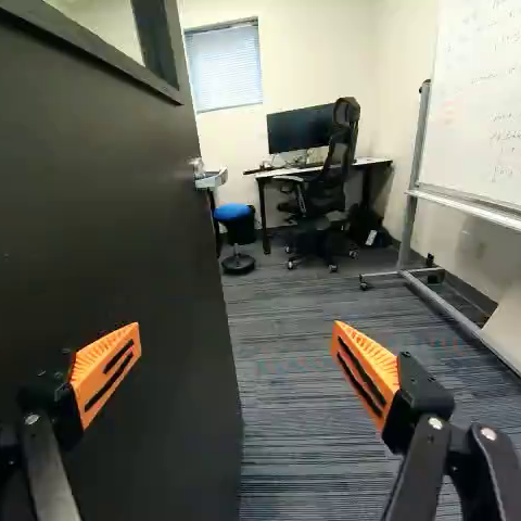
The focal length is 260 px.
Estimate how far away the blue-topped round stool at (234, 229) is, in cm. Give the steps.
Real size: about 62.2 cm
Edges: (234, 203), (234, 274)
Size in pixels = 274 - 203 = 71 px
Distance from the camera = focal length * real size / size in pixels = 260 * 62.2 / 71 = 227.8 cm
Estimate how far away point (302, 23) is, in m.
2.34
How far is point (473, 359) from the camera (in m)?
1.21
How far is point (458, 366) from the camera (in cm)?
118.9
